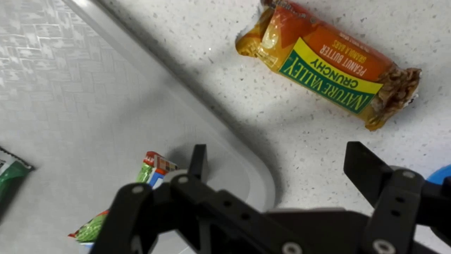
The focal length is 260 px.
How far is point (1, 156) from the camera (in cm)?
21.1
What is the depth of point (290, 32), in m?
0.156
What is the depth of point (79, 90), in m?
0.196
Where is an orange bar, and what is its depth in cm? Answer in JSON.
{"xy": [327, 60], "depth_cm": 16.3}
